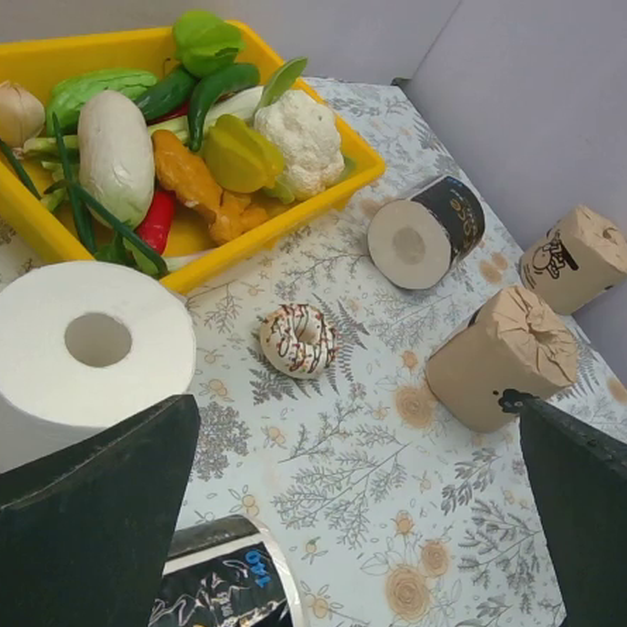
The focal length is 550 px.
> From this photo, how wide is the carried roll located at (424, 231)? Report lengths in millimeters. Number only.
90
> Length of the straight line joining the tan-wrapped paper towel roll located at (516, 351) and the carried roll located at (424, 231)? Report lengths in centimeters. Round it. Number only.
16
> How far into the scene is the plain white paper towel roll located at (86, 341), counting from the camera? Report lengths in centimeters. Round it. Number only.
31
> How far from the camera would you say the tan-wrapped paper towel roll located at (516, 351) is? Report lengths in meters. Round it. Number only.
0.48
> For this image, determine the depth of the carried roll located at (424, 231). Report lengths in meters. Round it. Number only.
0.56
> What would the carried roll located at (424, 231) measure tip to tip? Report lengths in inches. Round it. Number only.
5
